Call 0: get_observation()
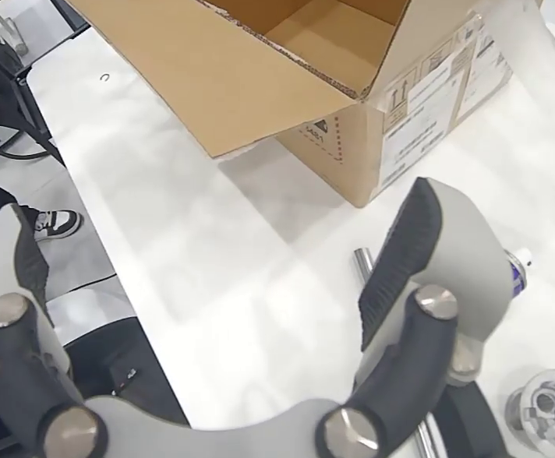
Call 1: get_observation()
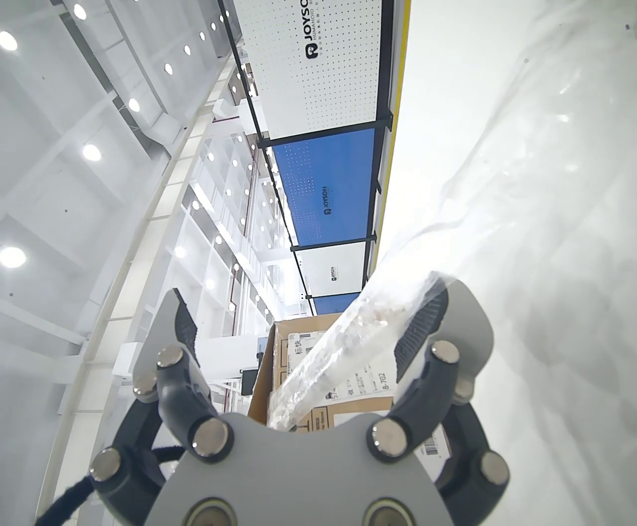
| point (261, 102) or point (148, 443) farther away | point (261, 102) |
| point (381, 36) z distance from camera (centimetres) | 156 |
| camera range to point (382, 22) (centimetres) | 151 |
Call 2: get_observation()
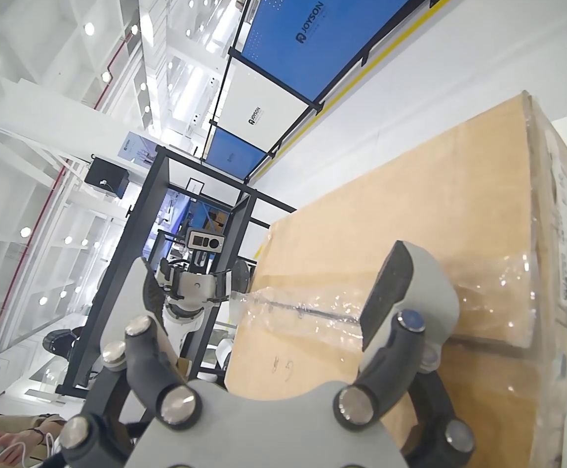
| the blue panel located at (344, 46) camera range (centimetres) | 177 |
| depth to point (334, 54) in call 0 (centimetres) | 48 |
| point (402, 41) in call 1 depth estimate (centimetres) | 153 |
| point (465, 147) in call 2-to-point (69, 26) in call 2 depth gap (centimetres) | 300 |
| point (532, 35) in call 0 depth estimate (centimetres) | 27 |
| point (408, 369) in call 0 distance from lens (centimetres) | 8 |
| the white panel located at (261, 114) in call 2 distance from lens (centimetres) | 256 |
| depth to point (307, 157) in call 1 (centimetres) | 202 |
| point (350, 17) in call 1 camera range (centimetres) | 148 |
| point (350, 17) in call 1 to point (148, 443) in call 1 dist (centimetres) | 221 |
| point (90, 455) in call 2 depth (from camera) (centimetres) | 5 |
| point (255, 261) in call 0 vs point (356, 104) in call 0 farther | point (255, 261) in call 0 |
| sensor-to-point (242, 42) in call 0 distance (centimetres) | 29 |
